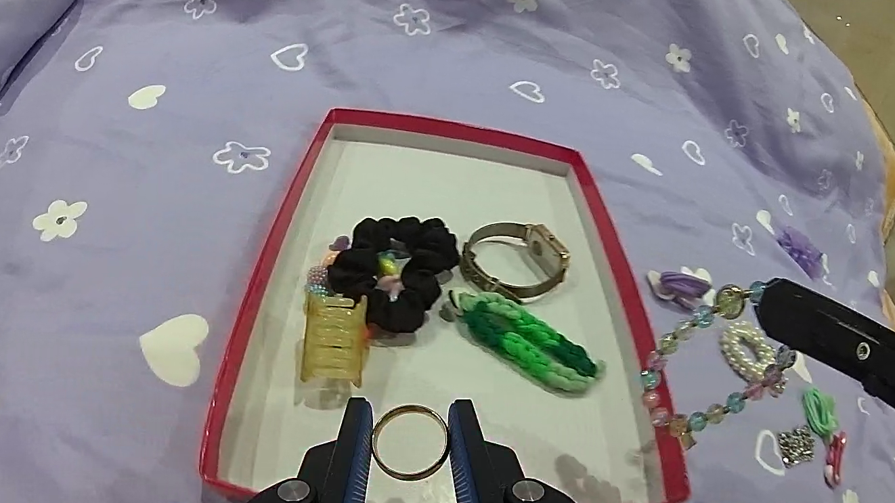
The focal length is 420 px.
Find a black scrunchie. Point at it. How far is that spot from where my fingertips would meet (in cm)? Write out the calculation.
Where the fingertips would meet: pixel (408, 416), depth ≈ 13.1 cm
Black scrunchie: pixel (429, 244), depth ≈ 23.0 cm
Forward = object depth − fingertip depth = 23.0 − 13.1 = 9.9 cm
Right of the fingertips ≈ 1.2 cm
Down from the fingertips ≈ -6.9 cm
Straight-line distance = √(forward² + right² + down²) = √(9.9² + 1.2² + (-6.9)²) = 12.1 cm
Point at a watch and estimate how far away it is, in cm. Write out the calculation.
Pixel: (546, 250)
Opposite edges: (460, 259), (569, 265)
Apparent span = √((569 − 460)² + (265 − 259)²) = 109 px
Actual span ≈ 6.7 cm
Distance from the camera = focal length × actual span ÷ apparent span = 420 × 6.7 ÷ 109 = 25.8 cm
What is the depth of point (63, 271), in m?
0.187
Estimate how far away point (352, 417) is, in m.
0.107
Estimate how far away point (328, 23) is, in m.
0.345
